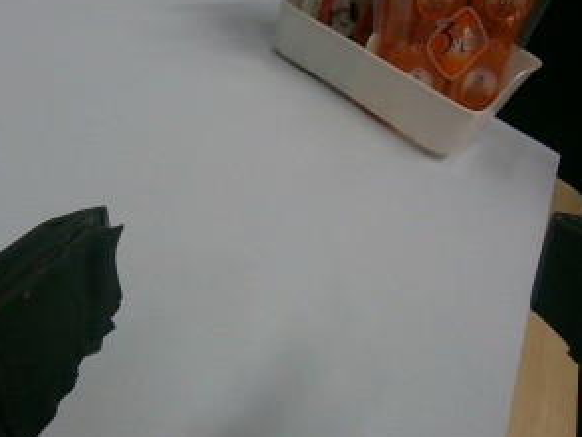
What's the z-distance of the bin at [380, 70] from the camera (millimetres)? 372 millimetres.
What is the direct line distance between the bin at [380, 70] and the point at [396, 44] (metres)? 0.025 metres.
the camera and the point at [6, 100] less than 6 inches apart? No.
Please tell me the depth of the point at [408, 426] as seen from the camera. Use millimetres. 188 millimetres.
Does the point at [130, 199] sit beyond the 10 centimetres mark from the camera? Yes.
